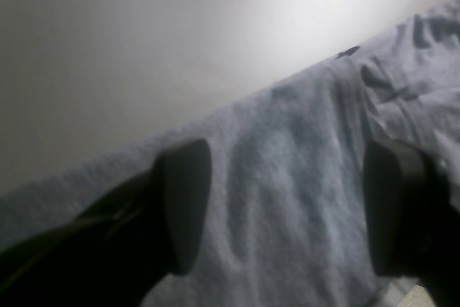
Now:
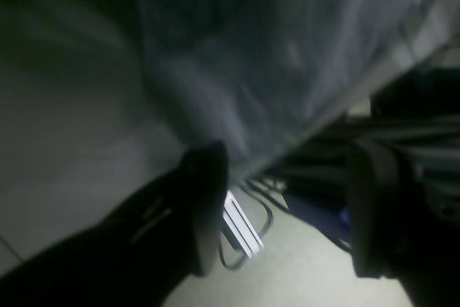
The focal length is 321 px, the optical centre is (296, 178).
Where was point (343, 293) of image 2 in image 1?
out of view
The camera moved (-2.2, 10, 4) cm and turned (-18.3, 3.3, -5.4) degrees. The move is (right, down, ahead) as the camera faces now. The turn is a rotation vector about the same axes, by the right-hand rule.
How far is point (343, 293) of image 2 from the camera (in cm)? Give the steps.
Match in image 1: out of view, so can't triangulate
Estimated depth ~ 120.8 cm
